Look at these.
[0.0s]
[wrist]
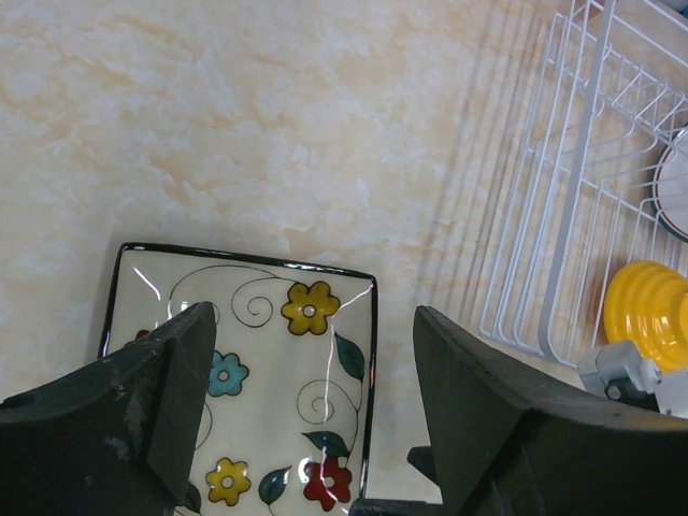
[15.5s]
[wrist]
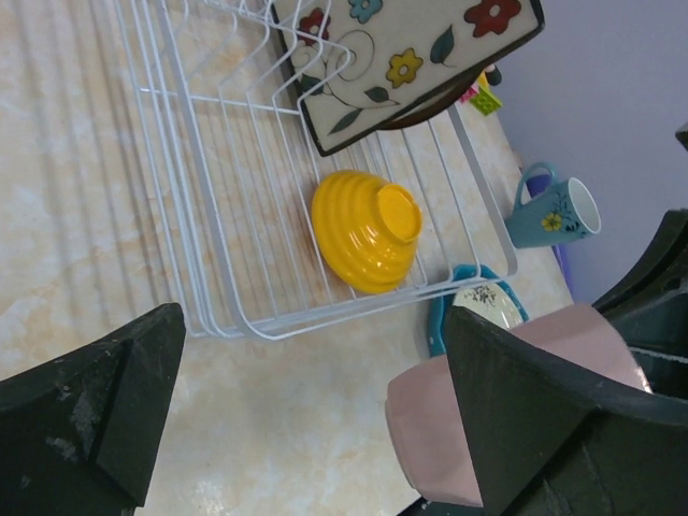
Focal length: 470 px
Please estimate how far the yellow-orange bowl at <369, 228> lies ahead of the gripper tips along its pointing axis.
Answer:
197 millimeters
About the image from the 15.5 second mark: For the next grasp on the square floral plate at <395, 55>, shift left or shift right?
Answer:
right
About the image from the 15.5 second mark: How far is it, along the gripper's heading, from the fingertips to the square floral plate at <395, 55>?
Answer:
318 millimeters
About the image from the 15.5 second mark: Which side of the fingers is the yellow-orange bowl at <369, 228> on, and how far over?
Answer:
50 millimeters right
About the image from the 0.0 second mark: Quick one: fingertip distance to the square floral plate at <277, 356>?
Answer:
240 millimeters
